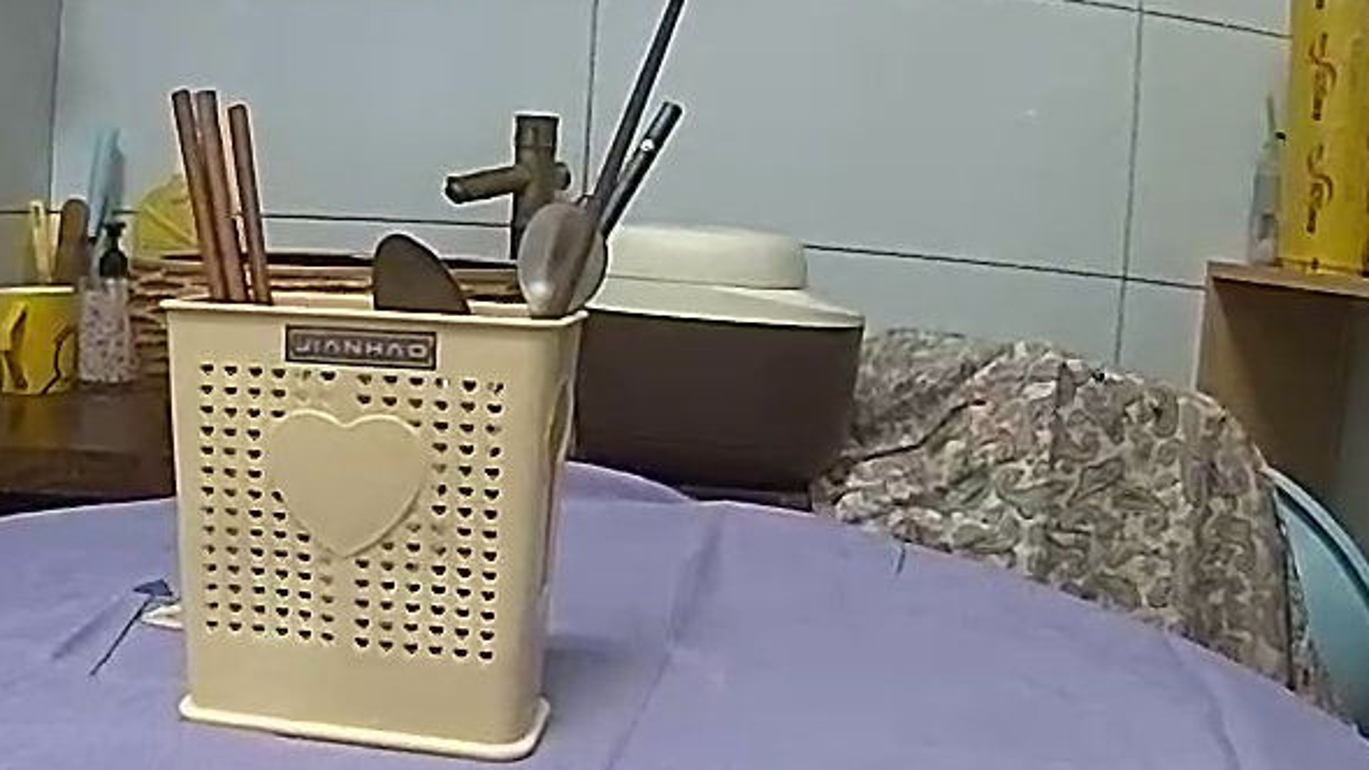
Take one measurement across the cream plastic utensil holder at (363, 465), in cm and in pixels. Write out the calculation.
Physical size ≈ 13.4 cm
Edges: (179, 516), (552, 537)
Size in the image = sqrt((552 - 179)^2 + (537 - 516)^2) = 374 px
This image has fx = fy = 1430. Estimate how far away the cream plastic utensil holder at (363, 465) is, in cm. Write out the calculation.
Depth = focal length * physical size / size in the image = 1430 * 13.4 / 374 = 51.2 cm
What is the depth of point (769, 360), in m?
1.011
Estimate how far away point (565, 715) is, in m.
0.549
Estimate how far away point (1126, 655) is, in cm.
63.6
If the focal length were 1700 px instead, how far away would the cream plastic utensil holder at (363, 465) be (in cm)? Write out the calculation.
Depth = focal length * physical size / size in the image = 1700 * 13.4 / 374 = 60.9 cm
